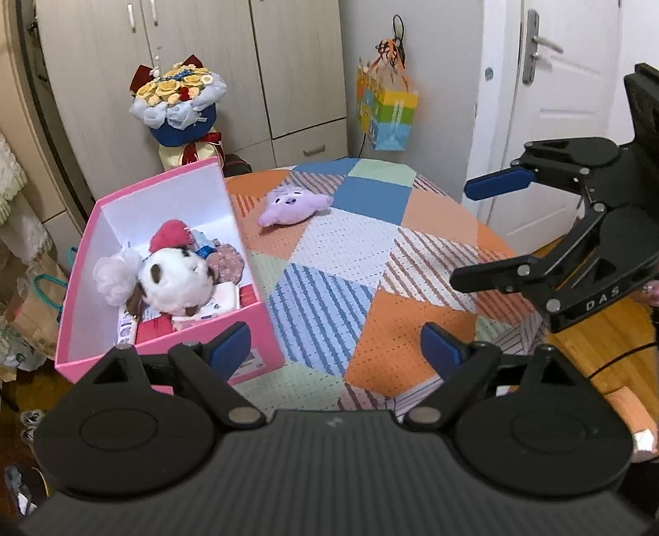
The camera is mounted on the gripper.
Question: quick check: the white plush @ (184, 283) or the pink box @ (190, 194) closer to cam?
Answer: The white plush sits closer.

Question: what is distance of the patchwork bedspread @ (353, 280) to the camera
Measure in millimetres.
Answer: 381 millimetres, roughly.

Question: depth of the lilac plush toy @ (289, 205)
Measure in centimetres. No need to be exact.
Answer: 43 centimetres.

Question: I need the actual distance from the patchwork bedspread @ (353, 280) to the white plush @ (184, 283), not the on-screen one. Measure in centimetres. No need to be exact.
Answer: They're about 20 centimetres apart.

